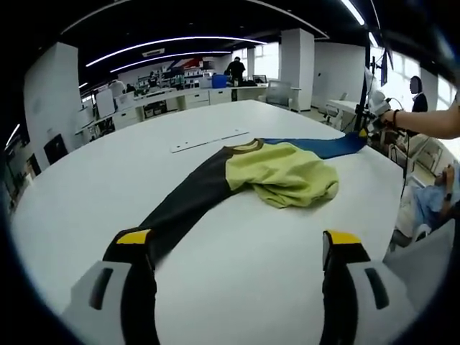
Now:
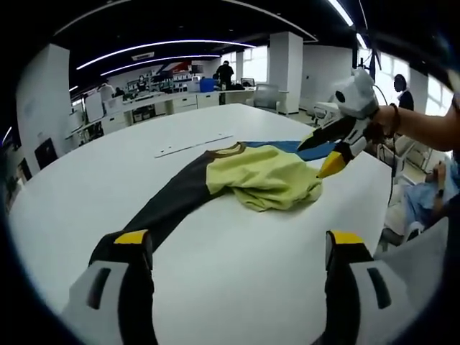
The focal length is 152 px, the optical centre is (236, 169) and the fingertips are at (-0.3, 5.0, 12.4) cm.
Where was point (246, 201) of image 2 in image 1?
[266, 198]
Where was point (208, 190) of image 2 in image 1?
[228, 186]
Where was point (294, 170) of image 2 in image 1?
[312, 168]
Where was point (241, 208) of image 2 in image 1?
[261, 204]
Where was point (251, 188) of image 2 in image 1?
[271, 185]
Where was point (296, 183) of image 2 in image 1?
[314, 181]
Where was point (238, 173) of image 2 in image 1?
[258, 170]
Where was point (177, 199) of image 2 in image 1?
[195, 196]
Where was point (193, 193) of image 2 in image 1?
[212, 190]
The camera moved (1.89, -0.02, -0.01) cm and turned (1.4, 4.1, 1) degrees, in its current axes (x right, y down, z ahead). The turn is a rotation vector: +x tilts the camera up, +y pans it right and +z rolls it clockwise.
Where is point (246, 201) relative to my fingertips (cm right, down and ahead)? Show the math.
Match in image 1: (266, 198)
Lens distortion: small
Without the rotation = (266, 198) rotated by (-1.4, -4.1, -1) degrees = (255, 201)
Parallax in x = 255 − 246 = 9 px, too small to triangulate
Depth by eye ≈ 28.6 cm
Right of the camera = (x − centre x) × depth / focal length = (246 − 236) × 28.6 / 152 = 1.9 cm
Down from the camera = (y − centre y) × depth / focal length = (201 − 169) × 28.6 / 152 = 6.0 cm
From the fingertips = (right, down, depth) − fingertips = (1.9, 6.0, 28.6) − (-0.3, 5.0, 12.4) = (2.2, 1.0, 16.2) cm
Would closing now pinch that exact spot? no
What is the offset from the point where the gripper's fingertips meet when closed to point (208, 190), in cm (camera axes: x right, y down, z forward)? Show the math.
Match in image 1: (228, 186)
Lens distortion: small
Without the rotation = (228, 186) rotated by (-1.4, -4.1, -1) degrees = (217, 190)
Parallax in x = 217 − 208 = 9 px, too small to triangulate
Depth by eye ≈ 30.0 cm
Right of the camera ≈ -5.8 cm
Down from the camera ≈ 4.3 cm
From the fingertips = (right, down, depth) − fingertips = (-5.8, 4.3, 30.0) − (-0.3, 5.0, 12.4) = (-5.5, -0.7, 17.6) cm
Would closing now pinch that exact spot? no
